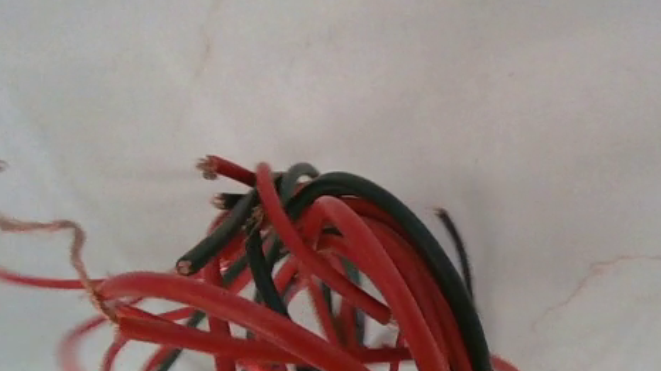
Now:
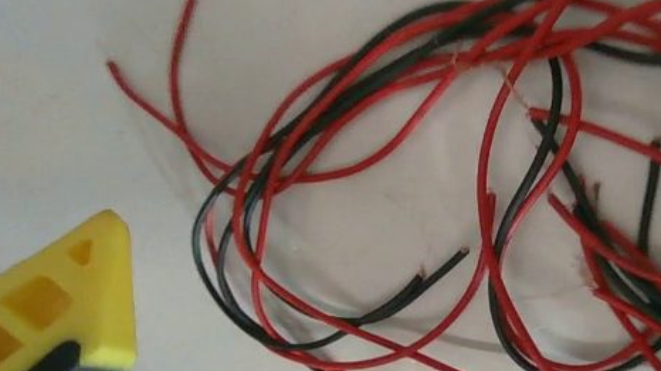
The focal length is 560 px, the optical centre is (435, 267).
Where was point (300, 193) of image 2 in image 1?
hidden
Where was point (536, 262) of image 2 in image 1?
hidden
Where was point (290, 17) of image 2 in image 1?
[178, 125]
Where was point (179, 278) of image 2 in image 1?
out of view
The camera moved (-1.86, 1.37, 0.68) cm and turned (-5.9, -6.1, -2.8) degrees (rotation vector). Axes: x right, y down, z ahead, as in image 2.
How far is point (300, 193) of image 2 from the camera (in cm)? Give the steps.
Same point in image 1: hidden, so can't triangulate
Estimated depth ≈ 23.2 cm
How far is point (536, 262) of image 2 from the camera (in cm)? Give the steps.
Same point in image 1: hidden, so can't triangulate
Estimated depth ≈ 19.6 cm
